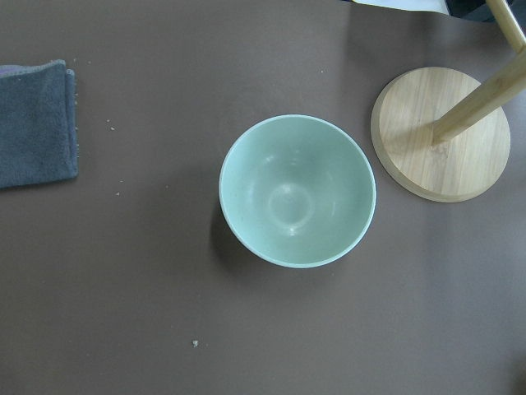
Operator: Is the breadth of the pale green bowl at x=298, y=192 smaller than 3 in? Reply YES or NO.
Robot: NO
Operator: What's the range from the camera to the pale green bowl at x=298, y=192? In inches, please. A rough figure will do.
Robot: 14 in
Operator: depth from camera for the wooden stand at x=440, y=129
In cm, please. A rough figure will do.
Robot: 38 cm
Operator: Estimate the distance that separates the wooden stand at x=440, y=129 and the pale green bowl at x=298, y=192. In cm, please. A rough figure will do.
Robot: 16 cm
